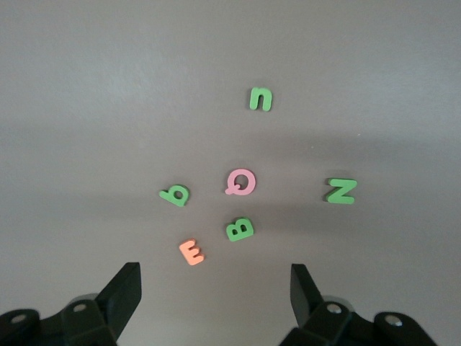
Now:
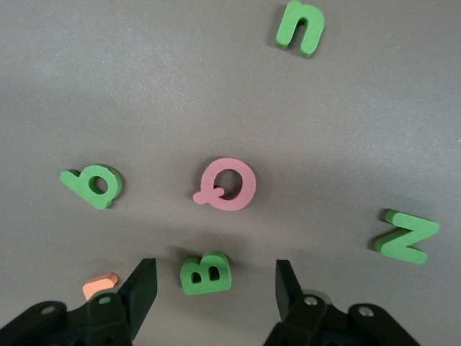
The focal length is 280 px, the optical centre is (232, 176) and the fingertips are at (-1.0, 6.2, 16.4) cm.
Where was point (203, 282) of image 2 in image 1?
[238, 233]
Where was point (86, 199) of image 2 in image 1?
[173, 202]
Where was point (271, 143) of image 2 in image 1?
[259, 157]
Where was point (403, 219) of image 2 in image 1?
[336, 182]
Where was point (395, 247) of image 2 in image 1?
[335, 197]
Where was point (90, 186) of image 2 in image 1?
[174, 196]
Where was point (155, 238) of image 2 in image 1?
[210, 215]
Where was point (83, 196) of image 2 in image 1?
[171, 201]
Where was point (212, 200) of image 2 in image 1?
[234, 191]
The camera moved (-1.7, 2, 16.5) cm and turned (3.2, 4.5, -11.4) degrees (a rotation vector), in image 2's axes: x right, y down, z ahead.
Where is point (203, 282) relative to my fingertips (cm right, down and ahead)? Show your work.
In image 1: (238, 233)
Lens distortion: small
With the camera's turn undone = (238, 233) rotated by (-3.2, -4.5, 11.4) degrees = (203, 247)
Disparity in y = 247 - 282 = -35 px
Pixels from centre = 247 - 176 = 71 px
Depth = (focal length * move down - pixels from centre * move ahead) / disparity = (280 * 2 - 71 * 16.5) / (-35) = (560 - 1171.5) / (-35) = -611.5 / (-35) = 17.5 cm
Right of the camera = (x - centre x) * depth / focal length = (203 - 232) * 17.5 / 280 = -1.8 cm
Down from the camera = (y - centre y) * depth / focal length = (282 - 176) * 17.5 / 280 = 6.6 cm
Offset = (right, down, depth) - fingertips = (-1.8, 6.6, 17.5) - (-1.0, 6.2, 16.4) = (-0.8, 0.4, 1.1) cm
Would closing now pinch that exact spot? maybe
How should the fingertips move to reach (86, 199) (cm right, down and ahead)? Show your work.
In image 1: (173, 202)
Lens distortion: small
With the camera's turn undone = (173, 202) rotated by (-3.2, -4.5, 11.4) degrees = (144, 204)
Disparity in x = 144 - 86 = 58 px
Pixels from centre = 144 - 232 = -88 px
Depth = (focal length * move right - pixels from centre * move ahead) / disparity = (280 * (-1.7) - (-88) * 16.5) / 58 = (-476 - (-1452)) / 58 = 976 / 58 = 16.8 cm
Right of the camera = (x - centre x) * depth / focal length = (86 - 232) * 16.8 / 280 = -8.8 cm
Down from the camera = (y - centre y) * depth / focal length = (199 - 176) * 16.8 / 280 = 1.4 cm
Offset = (right, down, depth) - fingertips = (-8.8, 1.4, 16.8) - (-1.0, 6.2, 16.4) = (-7.8, -4.8, 0.4) cm
Would closing now pinch that exact spot? no
